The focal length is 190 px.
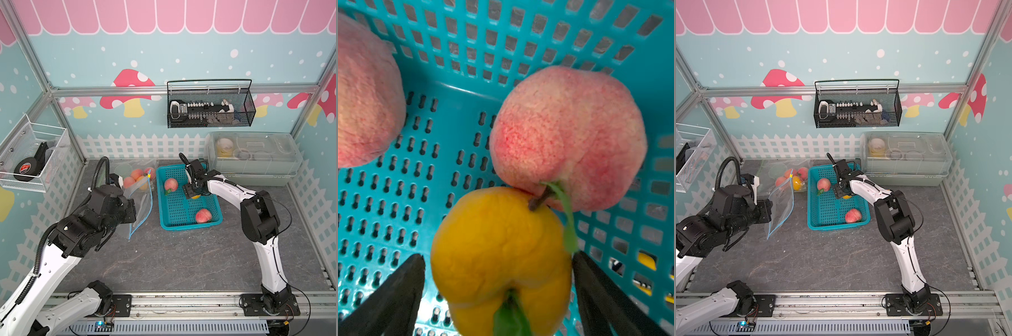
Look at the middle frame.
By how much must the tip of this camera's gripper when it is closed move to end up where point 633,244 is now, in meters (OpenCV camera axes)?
(0.069, -0.011, 0.004)

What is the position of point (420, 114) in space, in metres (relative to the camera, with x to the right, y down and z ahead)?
(-0.063, -0.037, 0.135)

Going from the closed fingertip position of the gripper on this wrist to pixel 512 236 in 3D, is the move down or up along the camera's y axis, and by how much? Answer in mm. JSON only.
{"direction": "up", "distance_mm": 22}

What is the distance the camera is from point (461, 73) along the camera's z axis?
126 mm

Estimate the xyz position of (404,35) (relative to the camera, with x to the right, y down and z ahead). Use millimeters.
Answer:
(-60, -73, 106)

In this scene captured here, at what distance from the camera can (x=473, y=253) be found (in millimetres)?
77

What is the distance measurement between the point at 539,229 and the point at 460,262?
35 mm

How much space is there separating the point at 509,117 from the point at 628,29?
0.06m

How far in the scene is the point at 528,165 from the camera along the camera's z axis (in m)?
0.08

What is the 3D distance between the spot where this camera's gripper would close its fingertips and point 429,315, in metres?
0.08

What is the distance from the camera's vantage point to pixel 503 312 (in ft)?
0.25

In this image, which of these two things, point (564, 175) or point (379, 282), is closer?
point (564, 175)

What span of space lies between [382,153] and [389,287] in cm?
7.0

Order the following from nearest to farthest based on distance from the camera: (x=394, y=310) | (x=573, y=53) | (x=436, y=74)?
(x=394, y=310), (x=573, y=53), (x=436, y=74)

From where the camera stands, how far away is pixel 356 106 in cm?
8.1

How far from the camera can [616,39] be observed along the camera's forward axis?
88mm

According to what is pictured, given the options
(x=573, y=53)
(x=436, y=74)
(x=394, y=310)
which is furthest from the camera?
(x=436, y=74)

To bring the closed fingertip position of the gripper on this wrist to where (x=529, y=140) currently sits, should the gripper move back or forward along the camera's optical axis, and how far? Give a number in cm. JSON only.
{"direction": "back", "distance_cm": 1.7}

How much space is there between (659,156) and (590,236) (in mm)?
59

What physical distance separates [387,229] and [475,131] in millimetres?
92

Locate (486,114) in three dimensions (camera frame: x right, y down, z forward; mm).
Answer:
(-16, -39, 142)

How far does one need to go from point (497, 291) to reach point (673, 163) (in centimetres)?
9.8

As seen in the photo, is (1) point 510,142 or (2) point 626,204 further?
(2) point 626,204

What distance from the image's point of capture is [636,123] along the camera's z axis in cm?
8.2

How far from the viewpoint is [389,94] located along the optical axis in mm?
94

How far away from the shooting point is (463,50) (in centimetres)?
10.9

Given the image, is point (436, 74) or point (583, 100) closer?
point (583, 100)
